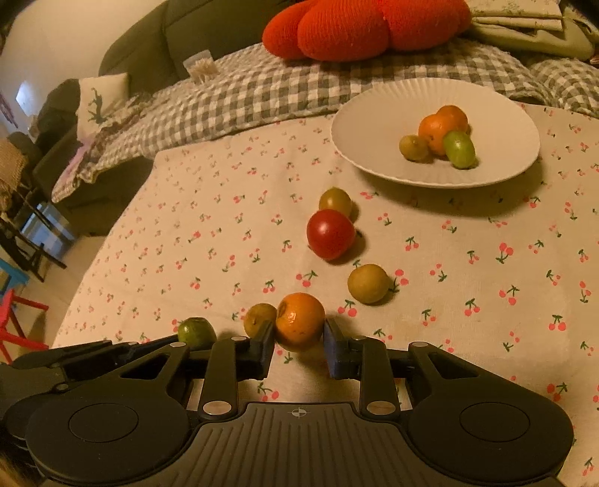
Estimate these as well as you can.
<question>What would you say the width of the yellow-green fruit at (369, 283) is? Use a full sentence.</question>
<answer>Measured across, the yellow-green fruit at (369, 283) comes to 3 centimetres.</answer>
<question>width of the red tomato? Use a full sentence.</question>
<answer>The span of the red tomato from edge to edge is 4 centimetres.</answer>
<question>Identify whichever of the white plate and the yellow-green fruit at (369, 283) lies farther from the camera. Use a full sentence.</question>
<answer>Of the two, the white plate and the yellow-green fruit at (369, 283), the farther is the white plate.</answer>
